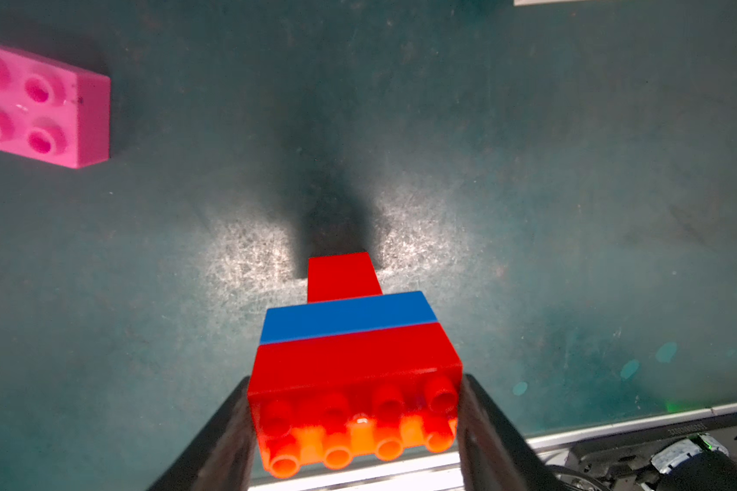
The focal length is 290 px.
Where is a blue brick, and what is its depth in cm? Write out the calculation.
Pixel: (378, 312)
Opposite edges: (263, 327), (428, 305)
Apparent size = √((428 − 263)² + (327 − 305)²) = 166 px
Real size ≈ 5.6 cm
Depth = focal length × real size ÷ apparent size = 290 × 5.6 ÷ 166 = 9.8 cm
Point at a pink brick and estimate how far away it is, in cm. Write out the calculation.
Pixel: (37, 101)
Opposite edges: (21, 155), (45, 58)
Apparent size = √((45 − 21)² + (155 − 58)²) = 100 px
Real size ≈ 3.4 cm
Depth = focal length × real size ÷ apparent size = 290 × 3.4 ÷ 100 = 9.9 cm
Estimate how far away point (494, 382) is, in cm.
19.4
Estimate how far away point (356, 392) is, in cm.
7.8
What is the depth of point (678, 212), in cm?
16.4
